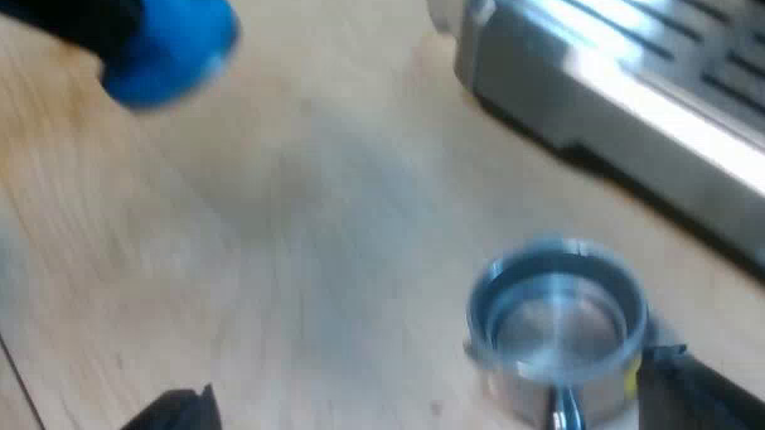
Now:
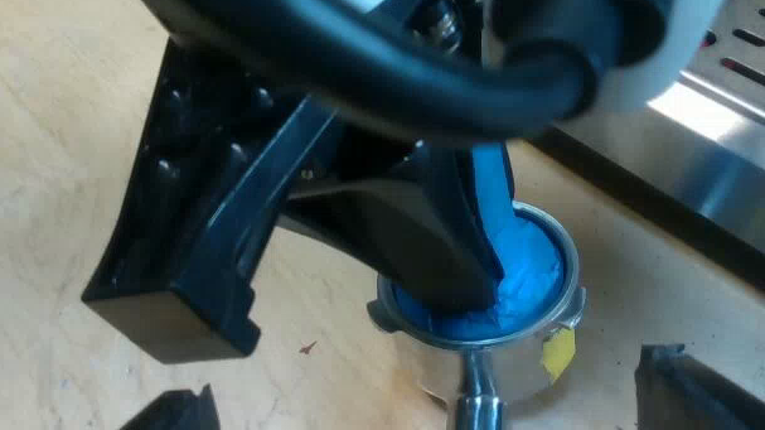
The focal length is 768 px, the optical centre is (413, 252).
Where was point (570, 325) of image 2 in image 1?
hidden
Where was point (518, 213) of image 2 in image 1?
moved
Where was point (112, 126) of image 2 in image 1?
[252, 183]
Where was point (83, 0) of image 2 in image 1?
hidden
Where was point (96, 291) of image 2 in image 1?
moved
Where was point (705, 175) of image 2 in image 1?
out of view
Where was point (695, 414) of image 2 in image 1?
on the gripper
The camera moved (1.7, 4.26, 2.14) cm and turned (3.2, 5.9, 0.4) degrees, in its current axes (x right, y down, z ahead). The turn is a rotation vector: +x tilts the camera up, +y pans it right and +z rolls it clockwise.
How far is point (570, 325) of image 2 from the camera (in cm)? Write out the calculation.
Same point in image 1: hidden, so can't triangulate
Depth ≈ 21.9 cm
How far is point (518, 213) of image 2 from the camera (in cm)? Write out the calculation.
Same point in image 1: it moved, so can't triangulate
Depth ≈ 22.6 cm
